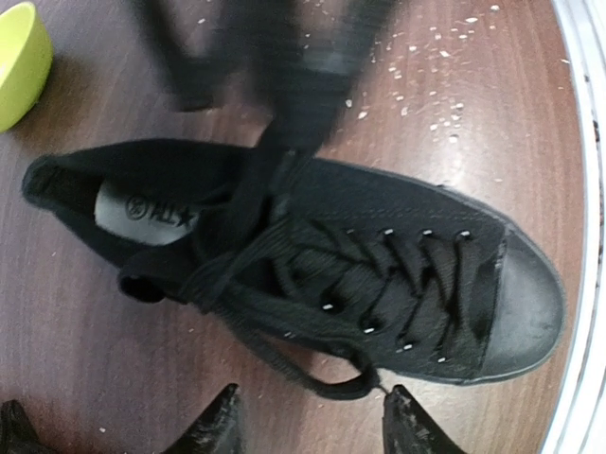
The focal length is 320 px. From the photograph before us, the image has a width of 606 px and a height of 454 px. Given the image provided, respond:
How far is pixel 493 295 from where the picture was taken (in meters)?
0.11

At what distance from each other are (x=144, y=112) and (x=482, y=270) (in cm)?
20.2

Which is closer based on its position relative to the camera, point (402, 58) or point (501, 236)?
point (501, 236)

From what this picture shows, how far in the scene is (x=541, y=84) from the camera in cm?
16.6

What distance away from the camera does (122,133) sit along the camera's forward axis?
0.17 metres

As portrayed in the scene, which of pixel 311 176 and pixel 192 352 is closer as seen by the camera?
pixel 311 176

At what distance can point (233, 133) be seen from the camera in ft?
0.55

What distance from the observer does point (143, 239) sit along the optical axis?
5.57 inches

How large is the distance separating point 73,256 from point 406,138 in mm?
213

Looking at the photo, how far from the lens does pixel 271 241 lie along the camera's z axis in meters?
0.09

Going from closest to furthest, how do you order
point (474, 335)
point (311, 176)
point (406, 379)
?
point (474, 335) < point (311, 176) < point (406, 379)

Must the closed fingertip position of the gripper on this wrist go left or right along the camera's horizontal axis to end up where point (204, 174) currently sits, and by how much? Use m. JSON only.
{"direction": "left", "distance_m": 0.043}

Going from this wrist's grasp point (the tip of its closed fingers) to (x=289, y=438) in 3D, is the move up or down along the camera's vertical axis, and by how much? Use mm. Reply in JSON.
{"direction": "down", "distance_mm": 57}

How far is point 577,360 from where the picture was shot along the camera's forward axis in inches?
5.83

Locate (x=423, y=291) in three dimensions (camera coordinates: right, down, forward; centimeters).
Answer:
(4.1, 2.0, 10.9)

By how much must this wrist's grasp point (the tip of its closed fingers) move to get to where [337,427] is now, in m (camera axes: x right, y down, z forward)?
(0.013, 0.050, 0.057)

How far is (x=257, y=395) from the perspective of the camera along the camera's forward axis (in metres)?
0.15

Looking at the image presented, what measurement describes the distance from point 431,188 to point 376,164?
3.9 cm

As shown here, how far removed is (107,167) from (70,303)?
4.42 inches

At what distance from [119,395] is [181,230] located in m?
0.12

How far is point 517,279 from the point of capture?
0.379ft

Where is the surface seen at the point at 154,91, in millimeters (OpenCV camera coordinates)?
(-99, -92, 171)

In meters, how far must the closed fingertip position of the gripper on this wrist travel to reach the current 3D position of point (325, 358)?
0.06

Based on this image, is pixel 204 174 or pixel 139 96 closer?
pixel 204 174

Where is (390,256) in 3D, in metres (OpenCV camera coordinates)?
(0.029, 0.007, 0.114)

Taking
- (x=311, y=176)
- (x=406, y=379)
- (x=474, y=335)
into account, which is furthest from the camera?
(x=406, y=379)
